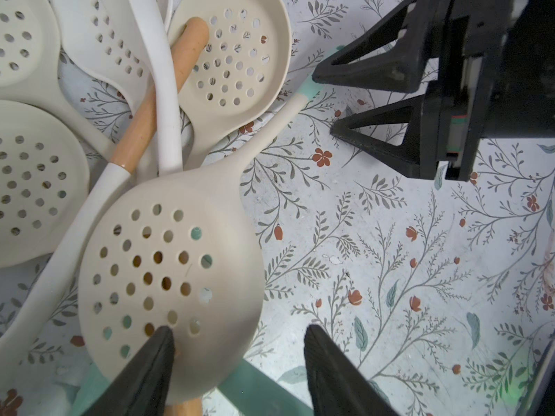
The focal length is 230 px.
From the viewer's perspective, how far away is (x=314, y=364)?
0.084 m

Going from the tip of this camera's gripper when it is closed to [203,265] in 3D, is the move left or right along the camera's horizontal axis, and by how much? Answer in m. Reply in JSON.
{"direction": "left", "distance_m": 0.018}

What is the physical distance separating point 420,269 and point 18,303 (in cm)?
31.6

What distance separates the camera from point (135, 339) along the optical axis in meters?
0.092

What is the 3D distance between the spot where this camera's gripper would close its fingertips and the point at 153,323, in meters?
0.039

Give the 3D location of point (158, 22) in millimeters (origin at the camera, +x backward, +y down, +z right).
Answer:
(-129, -103, -71)

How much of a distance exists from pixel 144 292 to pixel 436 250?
0.256m

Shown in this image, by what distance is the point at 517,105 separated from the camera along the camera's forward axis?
0.137 metres

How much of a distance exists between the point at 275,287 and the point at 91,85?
0.214 m

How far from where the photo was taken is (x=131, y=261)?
0.097 meters

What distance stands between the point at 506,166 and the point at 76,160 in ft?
1.377

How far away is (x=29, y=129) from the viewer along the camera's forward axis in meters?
0.148

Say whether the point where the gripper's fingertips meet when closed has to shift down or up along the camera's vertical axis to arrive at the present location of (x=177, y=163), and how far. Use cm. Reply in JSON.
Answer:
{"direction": "up", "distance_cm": 7.6}

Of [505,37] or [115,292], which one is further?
[505,37]

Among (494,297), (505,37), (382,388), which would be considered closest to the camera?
(382,388)

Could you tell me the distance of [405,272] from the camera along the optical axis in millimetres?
230

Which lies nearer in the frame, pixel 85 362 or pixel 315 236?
pixel 85 362

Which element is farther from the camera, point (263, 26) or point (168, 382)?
point (263, 26)

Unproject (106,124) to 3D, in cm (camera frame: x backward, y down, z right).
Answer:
(-16.7, -6.2, -13.6)

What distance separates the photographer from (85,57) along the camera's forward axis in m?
0.167

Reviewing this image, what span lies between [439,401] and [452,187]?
0.182m

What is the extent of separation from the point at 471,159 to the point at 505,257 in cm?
16.9

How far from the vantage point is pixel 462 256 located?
9.92 inches

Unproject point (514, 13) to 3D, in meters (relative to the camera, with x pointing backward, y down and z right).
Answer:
(-0.129, -0.087, 0.112)

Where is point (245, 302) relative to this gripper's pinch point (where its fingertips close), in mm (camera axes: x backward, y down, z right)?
(-3, -12, 0)

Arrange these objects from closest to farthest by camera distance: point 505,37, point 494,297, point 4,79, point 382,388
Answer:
point 382,388 < point 505,37 < point 4,79 < point 494,297

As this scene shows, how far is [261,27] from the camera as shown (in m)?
0.170
